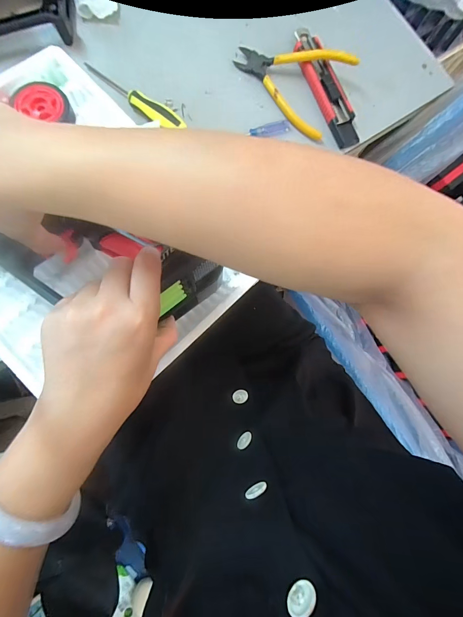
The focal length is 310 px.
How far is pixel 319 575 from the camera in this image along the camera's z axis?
0.536ft

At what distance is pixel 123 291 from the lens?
0.204 m

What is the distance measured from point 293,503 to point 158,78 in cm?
48.7

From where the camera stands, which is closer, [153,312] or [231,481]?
[153,312]

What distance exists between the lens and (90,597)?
0.491 metres

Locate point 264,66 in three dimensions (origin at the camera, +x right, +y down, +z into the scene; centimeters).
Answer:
(4.3, -31.7, 40.2)

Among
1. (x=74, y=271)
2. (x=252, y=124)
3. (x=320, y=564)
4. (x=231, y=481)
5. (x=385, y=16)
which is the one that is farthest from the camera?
(x=385, y=16)

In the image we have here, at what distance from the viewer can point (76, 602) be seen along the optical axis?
1.598 ft

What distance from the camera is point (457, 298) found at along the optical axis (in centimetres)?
12.3

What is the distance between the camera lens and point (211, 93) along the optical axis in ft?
1.302

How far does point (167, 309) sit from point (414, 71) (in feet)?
1.581

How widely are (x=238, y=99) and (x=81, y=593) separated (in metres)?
0.777

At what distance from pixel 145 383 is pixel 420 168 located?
0.476m

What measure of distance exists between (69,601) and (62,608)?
12 mm

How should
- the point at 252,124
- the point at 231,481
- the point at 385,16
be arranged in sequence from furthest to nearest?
the point at 385,16
the point at 252,124
the point at 231,481

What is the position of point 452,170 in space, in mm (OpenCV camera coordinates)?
(448, -280, 621)

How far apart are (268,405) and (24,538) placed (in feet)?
0.705

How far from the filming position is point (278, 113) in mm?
395

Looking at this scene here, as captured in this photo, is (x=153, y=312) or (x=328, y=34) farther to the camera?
(x=328, y=34)

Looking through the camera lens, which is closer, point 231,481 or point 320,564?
point 320,564

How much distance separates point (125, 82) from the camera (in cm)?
38.7

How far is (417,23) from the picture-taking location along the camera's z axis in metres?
0.576

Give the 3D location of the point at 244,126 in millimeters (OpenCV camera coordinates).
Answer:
(17, -234, 392)
